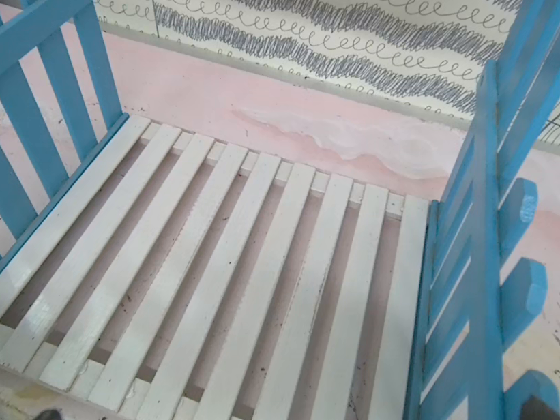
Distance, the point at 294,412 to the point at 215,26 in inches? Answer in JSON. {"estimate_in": 15.1}
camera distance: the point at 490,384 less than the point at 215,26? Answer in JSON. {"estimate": true}
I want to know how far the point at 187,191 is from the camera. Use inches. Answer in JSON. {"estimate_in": 14.5}
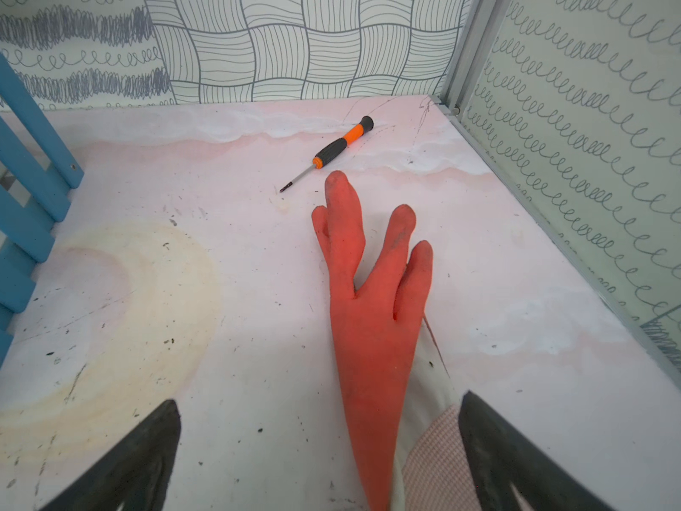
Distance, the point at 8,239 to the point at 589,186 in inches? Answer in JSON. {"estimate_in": 18.8}
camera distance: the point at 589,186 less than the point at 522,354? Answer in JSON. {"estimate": false}
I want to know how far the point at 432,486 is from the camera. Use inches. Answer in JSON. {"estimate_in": 5.1}
